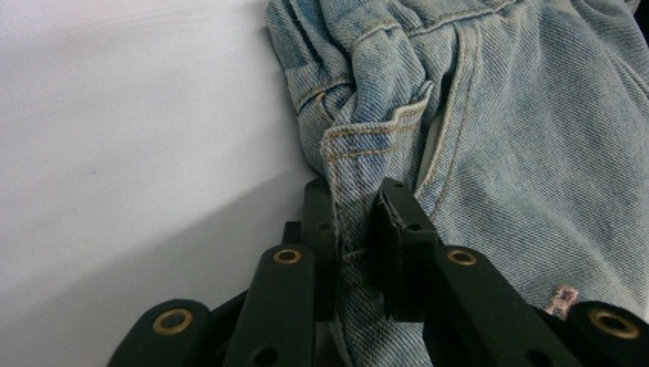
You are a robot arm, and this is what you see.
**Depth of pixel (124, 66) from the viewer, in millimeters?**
109 mm

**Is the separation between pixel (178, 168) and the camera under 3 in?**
no

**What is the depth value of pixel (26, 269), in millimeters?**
86 mm

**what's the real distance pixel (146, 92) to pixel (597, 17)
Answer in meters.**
0.292 m

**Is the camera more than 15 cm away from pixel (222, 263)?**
no

